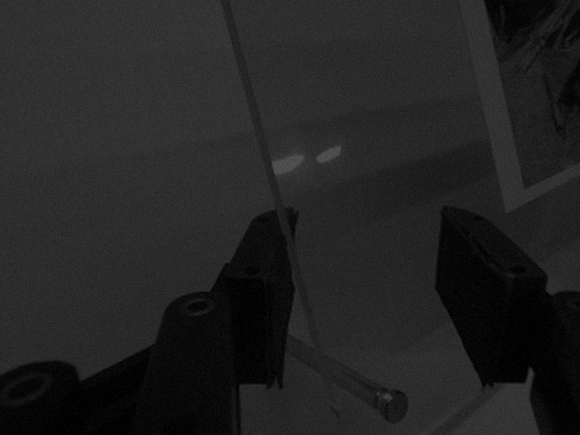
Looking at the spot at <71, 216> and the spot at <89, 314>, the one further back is the spot at <71, 216>.
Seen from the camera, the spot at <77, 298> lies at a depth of 6 inches.
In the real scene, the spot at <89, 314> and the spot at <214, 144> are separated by 4 inches, point to point.
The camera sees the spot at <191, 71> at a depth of 10 inches.
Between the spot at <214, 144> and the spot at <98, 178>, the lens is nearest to the spot at <98, 178>.
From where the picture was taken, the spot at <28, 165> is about 8 inches away.
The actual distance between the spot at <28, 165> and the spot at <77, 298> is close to 3 inches.
